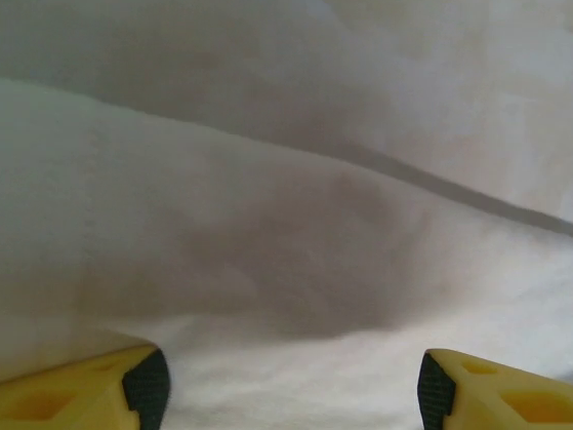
[request] If you measured straight from the point at (173, 64) to the point at (40, 342) with a ruler, what would you get? I need it in mm.
[reply] 63
[request] How much farther from the viewer is the point at (204, 263) than the point at (81, 0)? I need it in mm.
[reply] 21
[request] Is the distance from the camera to the point at (93, 29) greater than the distance to the point at (161, 362)?
[reply] no
[request] How far does the camera sit from the point at (173, 64)? I need it in mm.
[reply] 78
[request] Please report the distance between the lens and the point at (40, 342). I need it in mm.
[reply] 82
